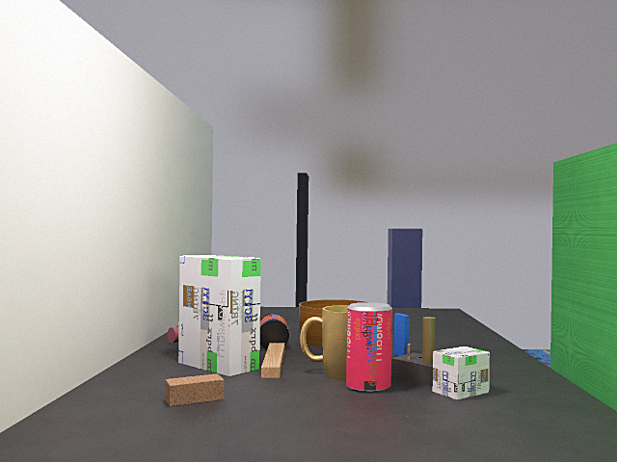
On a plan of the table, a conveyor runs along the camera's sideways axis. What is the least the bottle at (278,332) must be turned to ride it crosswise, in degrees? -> 4 degrees
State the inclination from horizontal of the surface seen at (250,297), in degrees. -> 90 degrees
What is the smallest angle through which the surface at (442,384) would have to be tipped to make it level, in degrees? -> 90 degrees
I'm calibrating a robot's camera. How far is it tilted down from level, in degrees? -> 0 degrees
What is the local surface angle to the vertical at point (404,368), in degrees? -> 0 degrees
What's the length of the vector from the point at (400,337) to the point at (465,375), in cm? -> 26.5 centimetres
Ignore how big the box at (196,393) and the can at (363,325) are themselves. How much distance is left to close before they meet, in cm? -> 17.6 centimetres
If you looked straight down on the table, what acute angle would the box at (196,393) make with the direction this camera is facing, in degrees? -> 67 degrees
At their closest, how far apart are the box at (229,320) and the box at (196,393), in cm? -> 9.0 centimetres
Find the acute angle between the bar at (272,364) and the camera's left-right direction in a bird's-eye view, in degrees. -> 90 degrees
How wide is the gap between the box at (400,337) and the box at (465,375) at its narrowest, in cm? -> 19.2 centimetres
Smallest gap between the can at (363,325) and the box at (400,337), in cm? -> 17.4 centimetres
